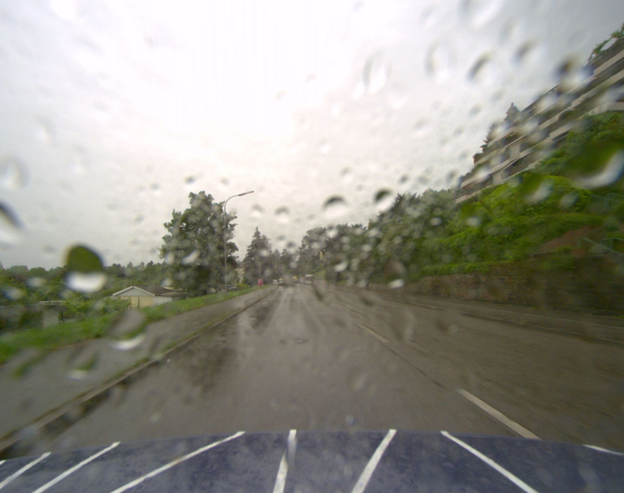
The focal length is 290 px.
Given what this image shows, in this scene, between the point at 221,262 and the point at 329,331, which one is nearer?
the point at 329,331

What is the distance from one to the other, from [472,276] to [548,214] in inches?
170

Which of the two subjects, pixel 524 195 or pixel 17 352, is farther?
pixel 524 195

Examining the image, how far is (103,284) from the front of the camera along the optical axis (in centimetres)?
4427

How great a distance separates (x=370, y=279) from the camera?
35682mm

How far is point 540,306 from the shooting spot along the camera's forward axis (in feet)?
38.0

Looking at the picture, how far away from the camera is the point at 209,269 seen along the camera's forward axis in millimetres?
31168

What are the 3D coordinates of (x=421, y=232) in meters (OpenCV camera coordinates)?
(8.61, -0.99, 24.51)

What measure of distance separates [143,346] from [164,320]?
13.9ft

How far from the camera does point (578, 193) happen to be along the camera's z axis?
49.4ft

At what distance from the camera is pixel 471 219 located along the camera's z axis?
19597 millimetres

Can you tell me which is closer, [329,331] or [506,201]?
[329,331]

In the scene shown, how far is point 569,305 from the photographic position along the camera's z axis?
10.6 m

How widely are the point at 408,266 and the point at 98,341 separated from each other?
23037mm

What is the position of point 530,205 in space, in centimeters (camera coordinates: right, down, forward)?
(993, -178, 1453)

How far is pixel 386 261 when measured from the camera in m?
30.1

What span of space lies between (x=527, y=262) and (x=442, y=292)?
6173 millimetres

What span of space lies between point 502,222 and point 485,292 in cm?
353

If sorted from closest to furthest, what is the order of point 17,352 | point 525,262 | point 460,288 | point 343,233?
point 17,352 < point 525,262 < point 460,288 < point 343,233

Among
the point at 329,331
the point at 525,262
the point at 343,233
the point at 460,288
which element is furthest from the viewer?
the point at 343,233

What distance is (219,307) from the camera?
16.4 meters

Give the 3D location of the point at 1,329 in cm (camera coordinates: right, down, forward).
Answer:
(-1304, 343, 1121)

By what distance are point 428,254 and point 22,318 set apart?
24.2 m
